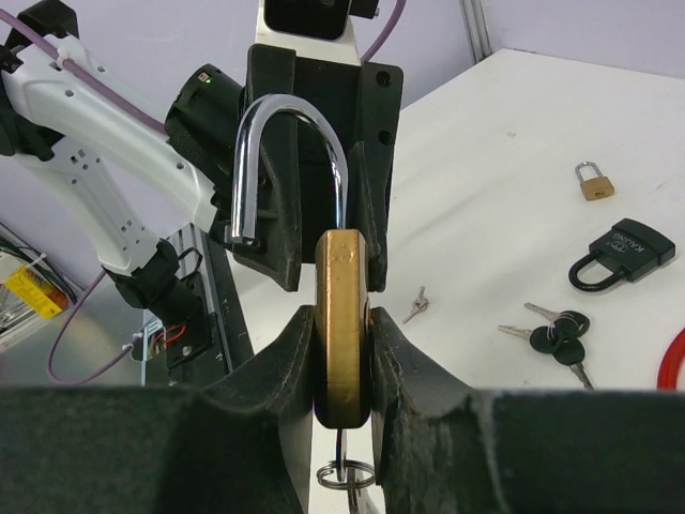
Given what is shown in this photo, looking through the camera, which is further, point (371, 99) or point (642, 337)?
point (642, 337)

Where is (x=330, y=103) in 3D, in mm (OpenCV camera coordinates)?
(-8, -78, 206)

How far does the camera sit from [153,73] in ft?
2.417

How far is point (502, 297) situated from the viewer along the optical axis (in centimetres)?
44.7

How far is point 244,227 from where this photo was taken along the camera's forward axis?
131mm

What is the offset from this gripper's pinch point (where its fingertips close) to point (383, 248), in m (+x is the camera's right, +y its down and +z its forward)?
(0.014, -0.023, 0.004)

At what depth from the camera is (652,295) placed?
0.382 m

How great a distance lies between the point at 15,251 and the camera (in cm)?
79.6

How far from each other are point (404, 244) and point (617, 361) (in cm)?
28.7

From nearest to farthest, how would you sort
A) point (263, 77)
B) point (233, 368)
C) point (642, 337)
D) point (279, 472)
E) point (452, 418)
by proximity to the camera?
point (452, 418) → point (279, 472) → point (263, 77) → point (642, 337) → point (233, 368)

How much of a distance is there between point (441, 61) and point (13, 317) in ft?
3.652

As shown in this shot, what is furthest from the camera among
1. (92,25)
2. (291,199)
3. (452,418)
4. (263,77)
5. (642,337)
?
(92,25)

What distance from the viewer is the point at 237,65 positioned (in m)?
0.779

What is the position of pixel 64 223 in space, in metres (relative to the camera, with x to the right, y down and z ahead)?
(-0.549, -0.075, 0.808)

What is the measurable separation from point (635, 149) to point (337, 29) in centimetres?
47.7

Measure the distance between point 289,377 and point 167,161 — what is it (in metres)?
0.293

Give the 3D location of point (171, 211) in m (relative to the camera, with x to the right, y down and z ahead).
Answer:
(-0.366, -0.106, 0.877)

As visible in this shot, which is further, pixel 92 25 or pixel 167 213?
pixel 167 213

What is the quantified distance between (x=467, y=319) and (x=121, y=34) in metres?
0.714

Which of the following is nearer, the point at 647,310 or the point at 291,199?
the point at 291,199

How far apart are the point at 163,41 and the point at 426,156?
0.496 metres

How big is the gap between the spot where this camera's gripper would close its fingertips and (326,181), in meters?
0.085

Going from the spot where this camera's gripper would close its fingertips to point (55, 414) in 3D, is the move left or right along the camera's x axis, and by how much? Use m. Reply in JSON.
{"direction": "left", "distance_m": 0.023}

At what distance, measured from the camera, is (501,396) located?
0.111 ft

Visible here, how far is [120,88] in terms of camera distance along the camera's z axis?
328mm

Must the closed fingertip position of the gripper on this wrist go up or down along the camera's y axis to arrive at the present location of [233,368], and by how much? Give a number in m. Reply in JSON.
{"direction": "down", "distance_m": 0.124}

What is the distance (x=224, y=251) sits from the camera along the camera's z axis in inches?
30.25
